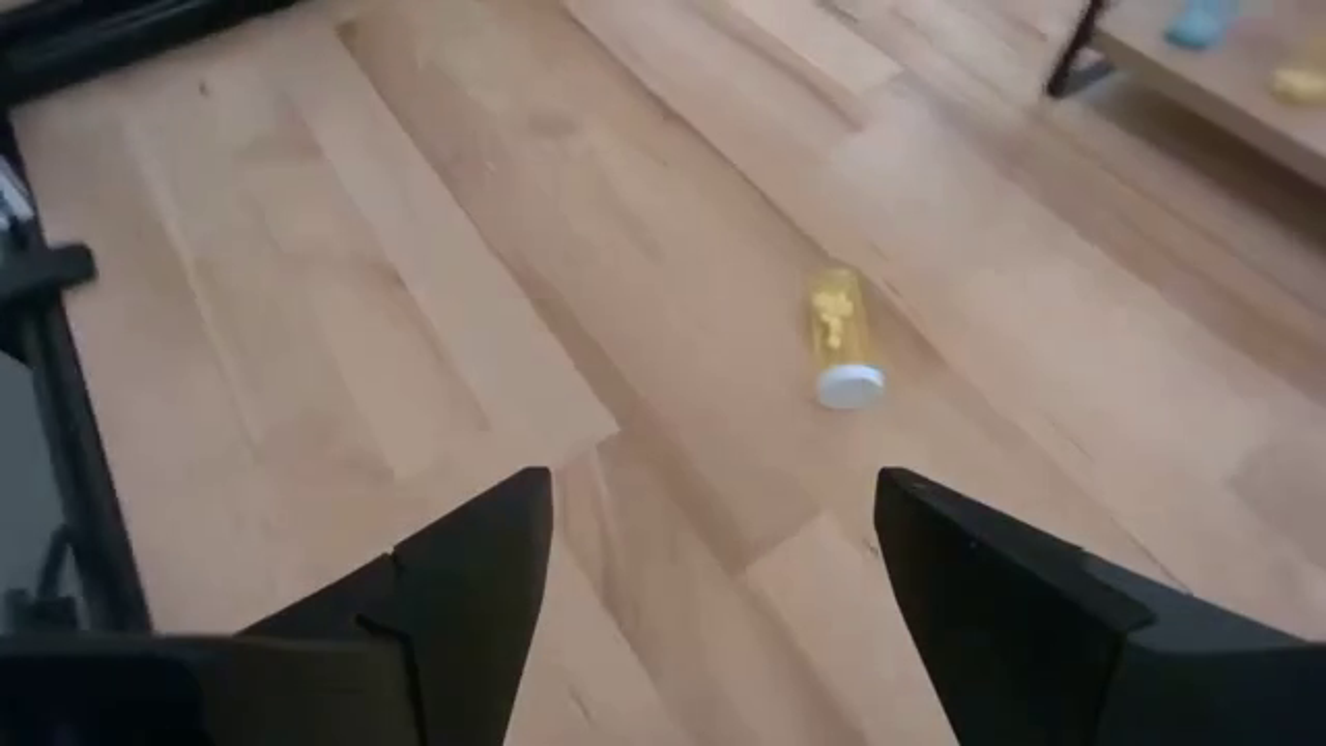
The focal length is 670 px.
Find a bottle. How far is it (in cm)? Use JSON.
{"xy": [842, 340], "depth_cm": 31.3}
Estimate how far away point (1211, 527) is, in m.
0.26
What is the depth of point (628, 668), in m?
0.25
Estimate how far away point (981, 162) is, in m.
0.37
